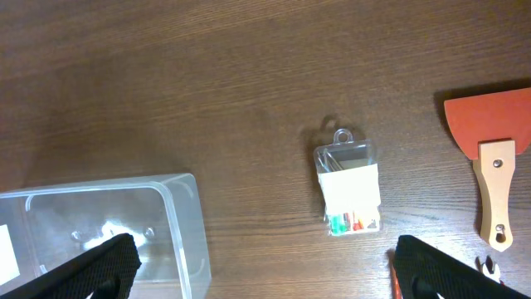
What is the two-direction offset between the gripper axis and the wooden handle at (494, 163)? Move the gripper 10 inches right and 3 inches down.
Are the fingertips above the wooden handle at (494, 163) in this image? No.
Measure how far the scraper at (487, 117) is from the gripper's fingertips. Distance is 13 inches.
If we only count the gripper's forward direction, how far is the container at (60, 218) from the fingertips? About 10 inches along the axis.
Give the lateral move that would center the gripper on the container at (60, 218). Estimate: 12 inches left.
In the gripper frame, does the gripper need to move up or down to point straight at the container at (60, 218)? For pointing at the container at (60, 218), the required vertical shift in the end effector's frame is down.
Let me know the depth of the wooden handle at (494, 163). Somewhere near 12 inches.
